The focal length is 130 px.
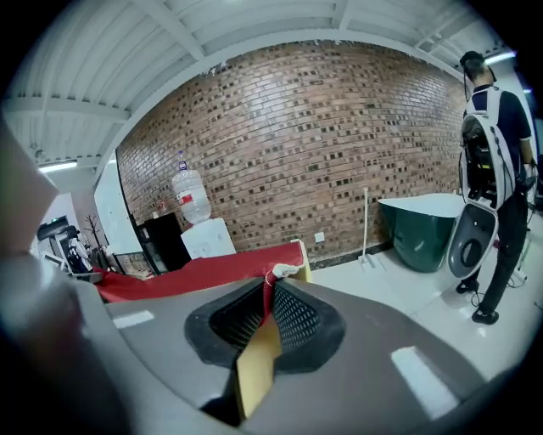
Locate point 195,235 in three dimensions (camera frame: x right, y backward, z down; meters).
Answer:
(-0.608, -0.955, 0.172)

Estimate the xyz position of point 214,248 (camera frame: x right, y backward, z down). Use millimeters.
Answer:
(-440, -948, 266)

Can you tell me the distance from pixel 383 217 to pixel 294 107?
1315 mm

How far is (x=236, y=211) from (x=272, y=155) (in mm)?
637

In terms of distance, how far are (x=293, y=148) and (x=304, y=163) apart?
0.161 meters

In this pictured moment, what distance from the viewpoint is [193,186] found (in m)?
0.932

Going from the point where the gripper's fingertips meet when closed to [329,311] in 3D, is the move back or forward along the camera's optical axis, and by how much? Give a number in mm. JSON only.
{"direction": "back", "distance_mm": 50}

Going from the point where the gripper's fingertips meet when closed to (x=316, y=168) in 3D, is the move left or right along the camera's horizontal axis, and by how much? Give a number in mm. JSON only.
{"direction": "right", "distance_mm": 414}

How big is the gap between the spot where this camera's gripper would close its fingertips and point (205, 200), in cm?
108.5

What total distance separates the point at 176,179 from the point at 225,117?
0.728m

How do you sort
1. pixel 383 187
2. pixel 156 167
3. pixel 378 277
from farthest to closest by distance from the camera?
pixel 156 167 → pixel 383 187 → pixel 378 277

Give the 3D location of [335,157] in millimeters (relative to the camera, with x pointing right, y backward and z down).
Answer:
(584, -1017, -510)

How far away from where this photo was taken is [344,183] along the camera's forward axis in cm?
106.7

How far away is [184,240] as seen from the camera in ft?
3.188

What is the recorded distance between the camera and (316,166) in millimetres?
1058

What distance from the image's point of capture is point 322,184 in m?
1.096

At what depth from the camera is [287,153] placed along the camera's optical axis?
3.465ft

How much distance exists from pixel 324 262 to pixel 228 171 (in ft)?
4.491

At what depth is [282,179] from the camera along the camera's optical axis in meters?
1.125

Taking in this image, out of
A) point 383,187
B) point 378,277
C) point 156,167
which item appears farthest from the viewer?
point 156,167

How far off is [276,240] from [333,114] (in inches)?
52.55

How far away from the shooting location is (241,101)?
37.59 inches

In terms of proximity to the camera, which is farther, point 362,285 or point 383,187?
point 383,187

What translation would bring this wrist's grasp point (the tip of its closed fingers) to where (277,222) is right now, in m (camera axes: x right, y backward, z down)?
(0.083, -1.133, 0.019)

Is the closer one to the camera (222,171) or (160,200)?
(222,171)

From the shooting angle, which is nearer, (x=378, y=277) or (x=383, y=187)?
(x=378, y=277)

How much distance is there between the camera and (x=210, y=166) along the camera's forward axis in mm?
1154
